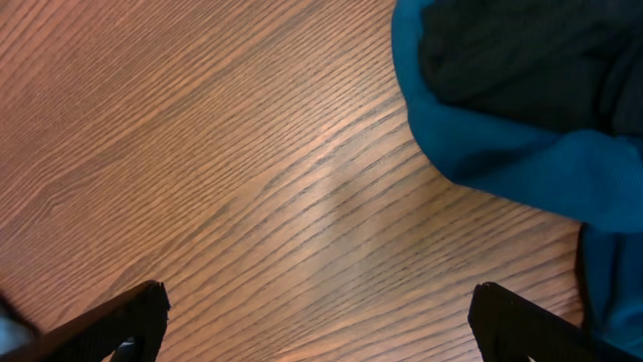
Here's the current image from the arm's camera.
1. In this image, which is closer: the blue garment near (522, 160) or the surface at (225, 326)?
The blue garment near (522, 160).
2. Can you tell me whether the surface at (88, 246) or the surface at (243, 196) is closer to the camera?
The surface at (243, 196).
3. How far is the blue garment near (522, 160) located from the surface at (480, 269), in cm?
8.4 centimeters.
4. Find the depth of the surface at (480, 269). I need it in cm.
21.3 centimeters.
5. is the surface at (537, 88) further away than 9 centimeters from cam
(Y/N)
Y.
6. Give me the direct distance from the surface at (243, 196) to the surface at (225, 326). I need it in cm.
10.8 centimeters.
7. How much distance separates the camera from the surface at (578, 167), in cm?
15.7 centimeters.
